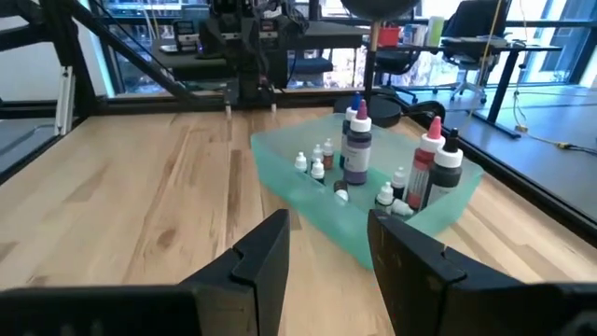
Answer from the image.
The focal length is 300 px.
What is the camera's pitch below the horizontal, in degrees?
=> About 30 degrees
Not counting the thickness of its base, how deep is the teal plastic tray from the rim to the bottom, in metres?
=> About 0.064 m
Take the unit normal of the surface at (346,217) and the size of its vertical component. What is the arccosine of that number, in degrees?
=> About 84 degrees
